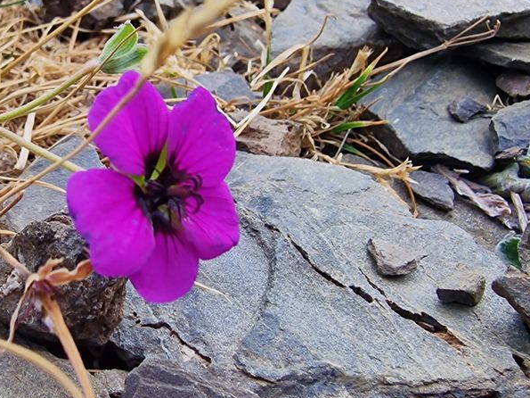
Q1. Ranking the purple petal at 110,220 and the gray slate rock at 344,314 by distance from the camera, which comes out farther?
A1. the gray slate rock

Q2. So is the magenta flower at 157,191 further from the camera than 97 mm, would you say? Yes or no?
A2. yes

Q3. Find the distance between the spot at pixel 443,138 and the camera.
A3. 338 mm

Q4. What depth would a depth sensor at the camera report for the spot at pixel 408,320?
A4. 233 mm

Q5. Depth of the spot at pixel 384,98 from the viewer?
A5. 358 mm

Q6. How far is the magenta flower at 157,191 from the purple petal at 110,220?
A6. 15 mm

